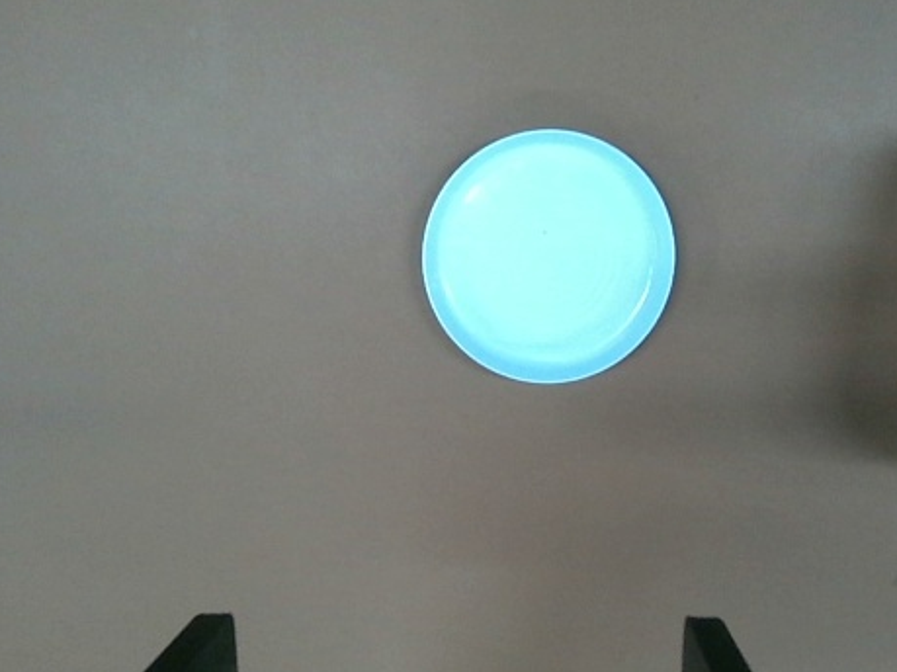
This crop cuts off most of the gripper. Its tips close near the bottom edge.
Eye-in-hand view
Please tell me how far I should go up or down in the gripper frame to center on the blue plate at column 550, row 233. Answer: up 131 mm
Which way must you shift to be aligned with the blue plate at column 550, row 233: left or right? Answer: right
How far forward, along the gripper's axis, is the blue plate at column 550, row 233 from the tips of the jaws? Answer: approximately 416 mm
